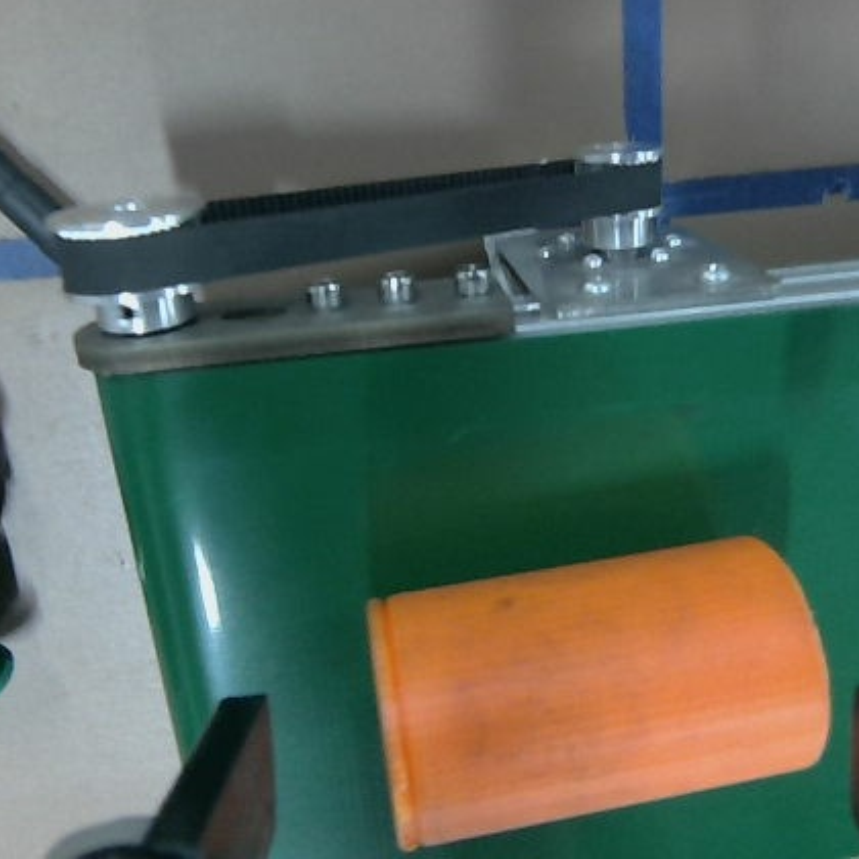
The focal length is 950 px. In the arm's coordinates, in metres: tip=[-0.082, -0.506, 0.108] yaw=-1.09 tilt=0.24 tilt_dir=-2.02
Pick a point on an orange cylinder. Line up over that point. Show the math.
Orange cylinder: at (612, 684)
Going straight down, the gripper lands at: (544, 685)
Gap right in the image ~ 0.012 m
Gap up in the image ~ -0.002 m
Image right, in the arm's axes = (cos(yaw), sin(yaw)) = (cos(-1.09), sin(-1.09)) = (0.462, -0.887)
Image up, in the arm's axes = (-sin(yaw), cos(yaw)) = (0.887, 0.462)
Move = gap right * image right + gap up * image up = 0.012 * (0.462, -0.887) + (-0.002) * (0.887, 0.462) = (0.004, -0.012) m
New position = tip + move = (-0.082, -0.506) + (0.004, -0.012) = (-0.078, -0.518) m
Length of the move = sqrt(0.004**2 + (-0.012)**2) = 0.013 m
Lined up before the move (within 0.02 m)? 0.013 < 0.02, so yes
